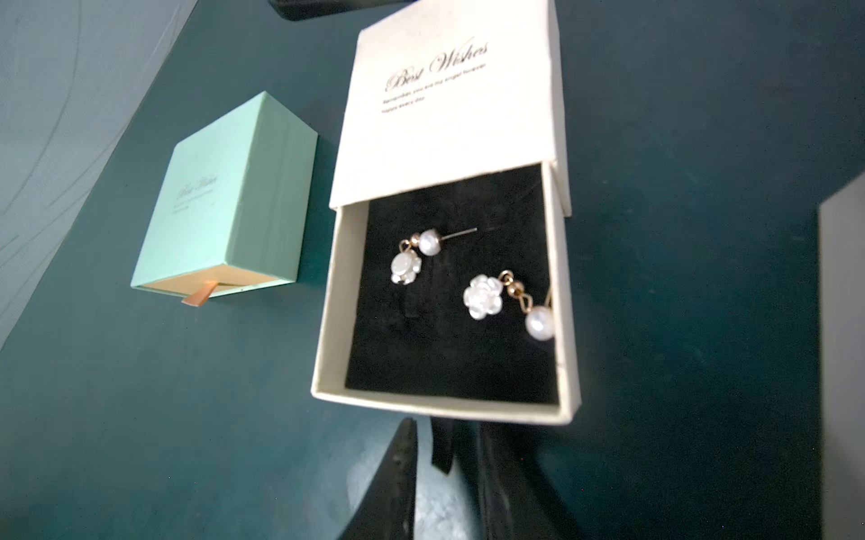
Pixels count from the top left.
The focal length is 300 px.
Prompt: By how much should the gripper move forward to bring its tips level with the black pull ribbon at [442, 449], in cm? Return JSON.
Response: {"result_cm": 0.5}

